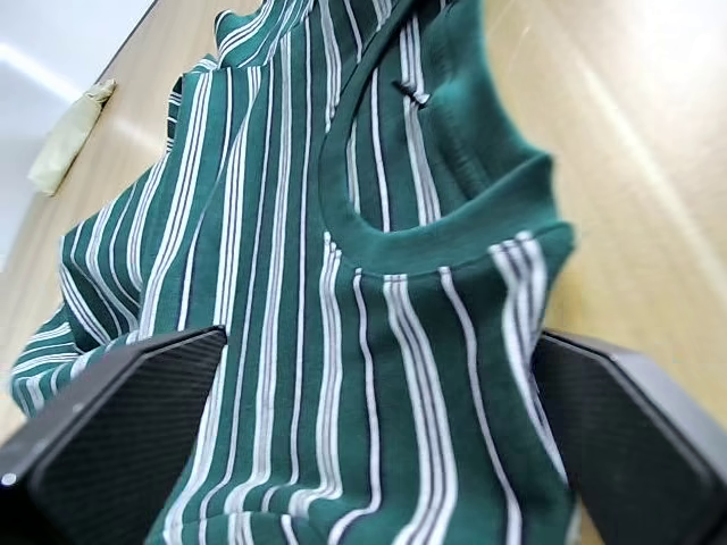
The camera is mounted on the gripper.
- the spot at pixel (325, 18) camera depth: 19.8 centimetres.
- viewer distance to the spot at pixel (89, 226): 26.0 centimetres.
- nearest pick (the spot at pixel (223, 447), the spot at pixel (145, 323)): The spot at pixel (223, 447).
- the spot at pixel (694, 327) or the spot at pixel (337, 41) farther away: The spot at pixel (337, 41).
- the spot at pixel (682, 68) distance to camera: 9.2 centimetres.
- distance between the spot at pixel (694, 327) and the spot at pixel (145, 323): 21.8 centimetres.
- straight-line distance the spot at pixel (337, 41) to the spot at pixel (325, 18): 2.2 centimetres.
